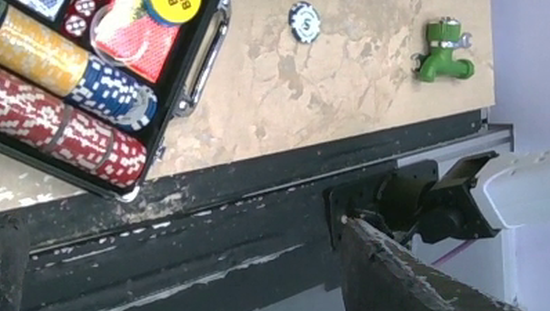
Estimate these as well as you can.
Relative to the camera, the point at (424,206) sits at a depth of 64.1 cm.
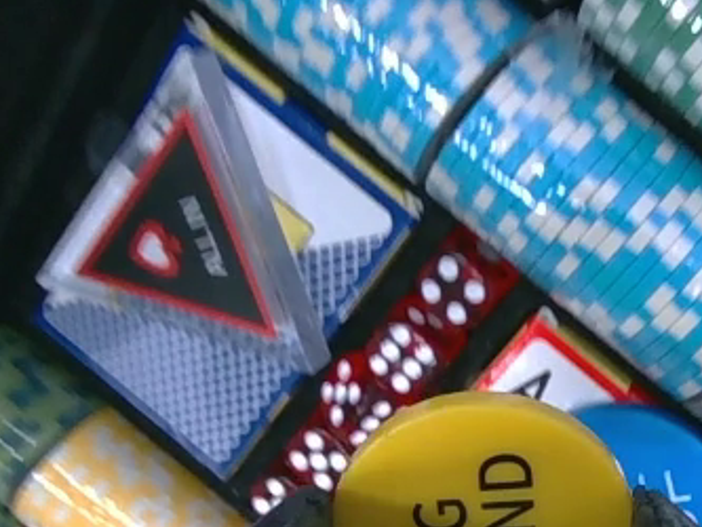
Relative to the camera, the point at (627,173) sits at a depth of 16.3 cm.
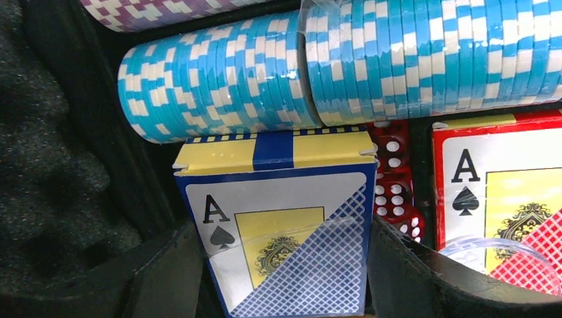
Relative to the camera, the point at (509,195) sits at a depth of 12.5 cm.
